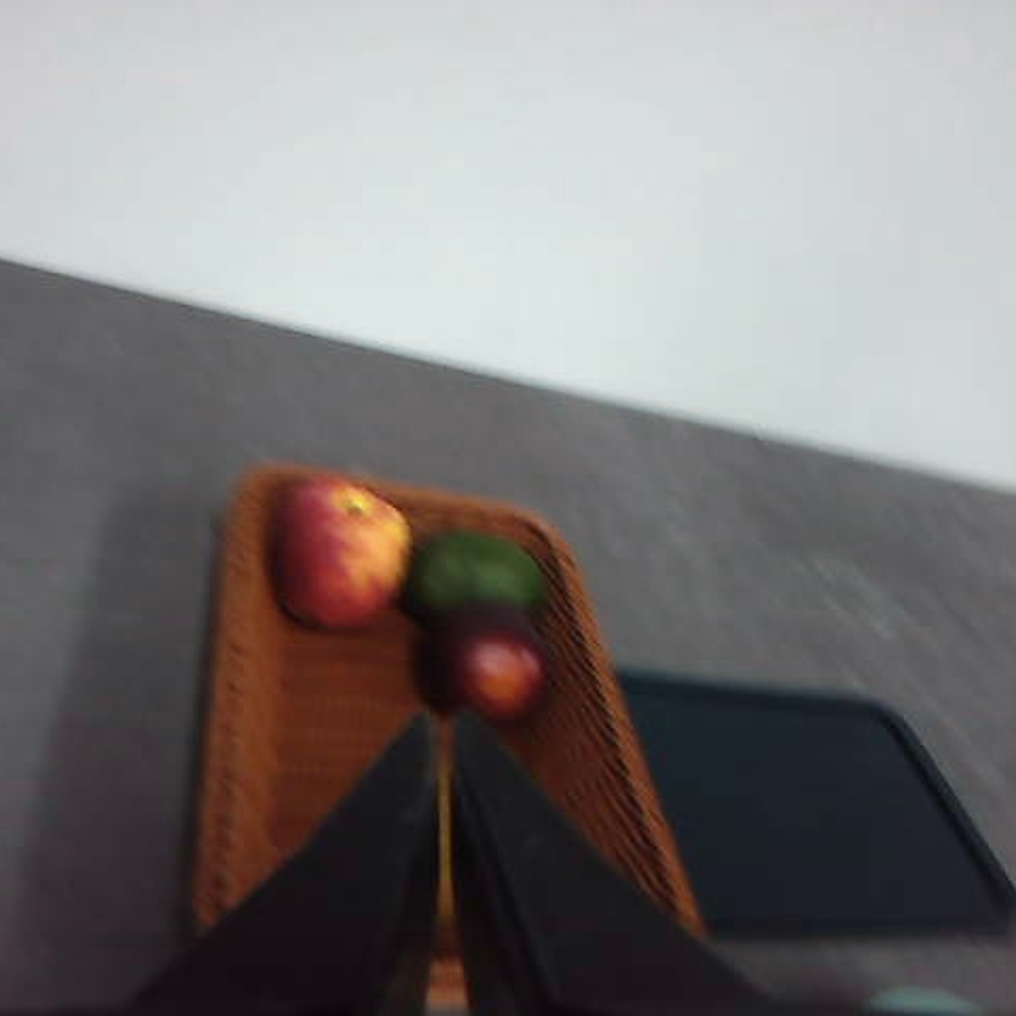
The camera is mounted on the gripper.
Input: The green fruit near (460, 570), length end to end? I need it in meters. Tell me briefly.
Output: It's about 0.07 m long.
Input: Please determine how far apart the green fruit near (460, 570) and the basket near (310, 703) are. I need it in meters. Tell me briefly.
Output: That's roughly 0.11 m.
